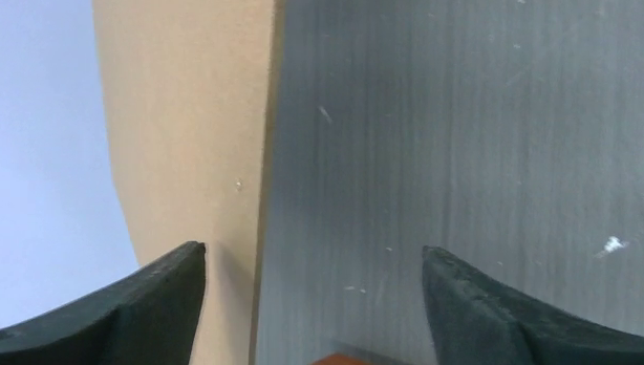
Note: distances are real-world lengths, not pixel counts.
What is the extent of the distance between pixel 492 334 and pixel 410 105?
0.352 m

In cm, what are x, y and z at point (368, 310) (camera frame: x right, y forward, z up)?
(4.7, 44.9, -12.9)

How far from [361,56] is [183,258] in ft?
1.201

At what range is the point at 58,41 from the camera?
24.14 inches

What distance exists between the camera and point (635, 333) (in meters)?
0.307

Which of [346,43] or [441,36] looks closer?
[441,36]

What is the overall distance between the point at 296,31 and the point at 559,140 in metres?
0.299

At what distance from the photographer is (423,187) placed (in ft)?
1.347

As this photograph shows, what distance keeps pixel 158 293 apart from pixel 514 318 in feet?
0.248

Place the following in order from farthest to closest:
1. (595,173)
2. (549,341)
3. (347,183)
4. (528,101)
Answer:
1. (347,183)
2. (528,101)
3. (595,173)
4. (549,341)

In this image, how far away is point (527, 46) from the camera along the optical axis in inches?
13.93

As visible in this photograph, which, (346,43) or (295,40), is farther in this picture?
(295,40)

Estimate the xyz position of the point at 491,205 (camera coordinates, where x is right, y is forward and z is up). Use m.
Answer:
(0.139, 0.372, -0.019)

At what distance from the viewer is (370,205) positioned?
44.7 centimetres

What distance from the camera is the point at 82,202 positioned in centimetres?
64.2

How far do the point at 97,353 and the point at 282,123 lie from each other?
18.11 inches

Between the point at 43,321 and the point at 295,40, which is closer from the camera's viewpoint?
the point at 43,321

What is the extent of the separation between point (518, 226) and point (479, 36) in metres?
0.159

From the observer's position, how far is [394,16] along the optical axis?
42.9 centimetres

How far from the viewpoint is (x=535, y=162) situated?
1.149ft

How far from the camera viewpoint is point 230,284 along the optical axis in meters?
0.146

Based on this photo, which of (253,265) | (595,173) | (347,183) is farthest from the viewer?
(347,183)

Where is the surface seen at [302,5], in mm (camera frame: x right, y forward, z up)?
(-21, 503, 193)
